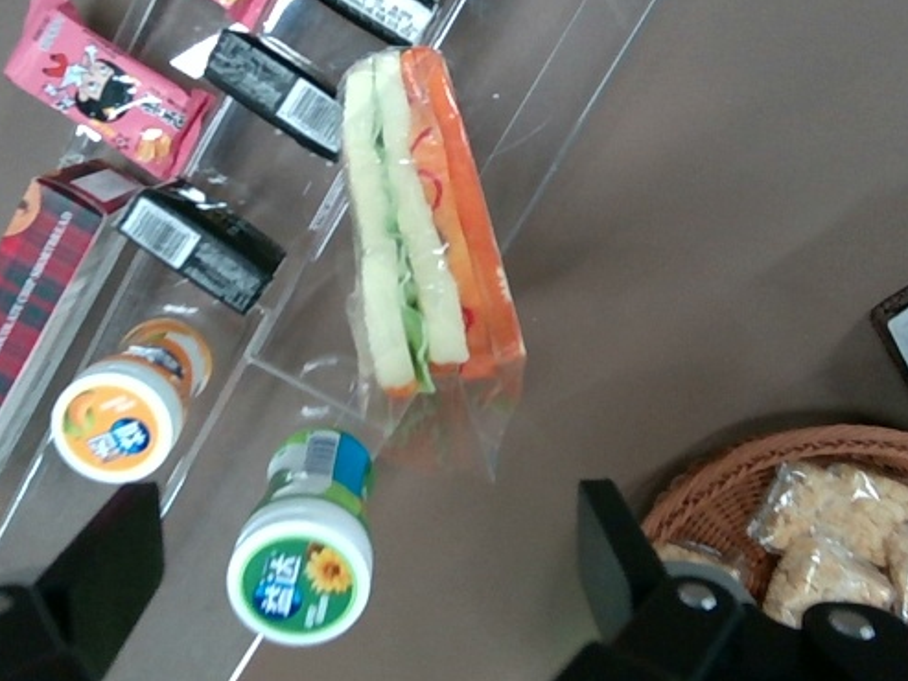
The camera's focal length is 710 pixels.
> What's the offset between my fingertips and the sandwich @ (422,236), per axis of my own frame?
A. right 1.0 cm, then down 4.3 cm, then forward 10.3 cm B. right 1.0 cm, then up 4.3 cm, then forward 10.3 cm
B.
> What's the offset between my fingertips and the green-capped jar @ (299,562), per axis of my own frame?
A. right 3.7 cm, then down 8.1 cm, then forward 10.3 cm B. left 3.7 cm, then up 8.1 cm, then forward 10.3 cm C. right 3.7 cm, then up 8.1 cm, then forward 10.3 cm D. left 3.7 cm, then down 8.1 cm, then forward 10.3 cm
D.
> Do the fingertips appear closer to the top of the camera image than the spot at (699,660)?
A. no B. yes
B.
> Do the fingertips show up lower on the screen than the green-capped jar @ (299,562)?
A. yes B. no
B.
